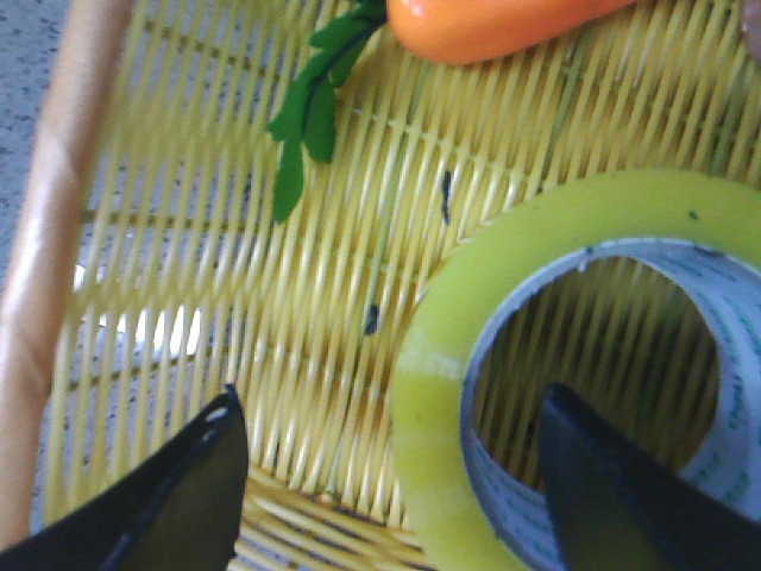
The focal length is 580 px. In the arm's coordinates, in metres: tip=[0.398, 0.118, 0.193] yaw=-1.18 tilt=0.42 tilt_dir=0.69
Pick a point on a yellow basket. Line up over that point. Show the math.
Yellow basket: pixel (155, 167)
Going straight down, the gripper lands at: (395, 417)
Offset right in the picture: about -0.060 m
Offset up in the picture: about 0.060 m
Picture right, in the arm's axes = (cos(yaw), sin(yaw)) = (cos(-1.18), sin(-1.18)) = (0.381, -0.925)
Picture up, in the arm's axes = (-sin(yaw), cos(yaw)) = (0.925, 0.381)
Move = offset right * picture right + offset up * picture up = -0.060 * (0.381, -0.925) + 0.060 * (0.925, 0.381) = (0.033, 0.078) m
Goal = tip + move = (0.398, 0.118) + (0.033, 0.078) = (0.431, 0.196) m
Distance to move = sqrt(0.033^2 + 0.078^2) = 0.085 m
Lined up before the move (within 0.02 m)? 0.085 >= 0.02, so no
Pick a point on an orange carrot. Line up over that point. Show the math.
Orange carrot: pixel (456, 32)
Going straight down, the gripper lands at: (395, 417)
Offset right in the picture: about 0.015 m
Offset up in the picture: about 0.094 m
Picture right, in the arm's axes = (cos(yaw), sin(yaw)) = (cos(-1.18), sin(-1.18)) = (0.381, -0.925)
Picture up, in the arm's axes = (-sin(yaw), cos(yaw)) = (0.925, 0.381)
Move = offset right * picture right + offset up * picture up = 0.015 * (0.381, -0.925) + 0.094 * (0.925, 0.381) = (0.093, 0.022) m
Goal = tip + move = (0.398, 0.118) + (0.093, 0.022) = (0.491, 0.140) m
Distance to move = sqrt(0.093^2 + 0.022^2) = 0.096 m
Lined up before the move (within 0.02 m)? 0.096 >= 0.02, so no
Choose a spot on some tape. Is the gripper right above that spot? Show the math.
Tape: pixel (687, 225)
Going straight down, the gripper lands at: (395, 417)
Offset right in the picture: about 0.063 m
Offset up in the picture: about 0.040 m
Picture right, in the arm's axes = (cos(yaw), sin(yaw)) = (cos(-1.18), sin(-1.18)) = (0.381, -0.925)
Picture up, in the arm's axes = (-sin(yaw), cos(yaw)) = (0.925, 0.381)
Move = offset right * picture right + offset up * picture up = 0.063 * (0.381, -0.925) + 0.040 * (0.925, 0.381) = (0.061, -0.043) m
Goal = tip + move = (0.398, 0.118) + (0.061, -0.043) = (0.459, 0.075) m
Distance to move = sqrt(0.061^2 + (-0.043)^2) = 0.075 m
Lined up (within 0.02 m)? 0.075 >= 0.02, so no
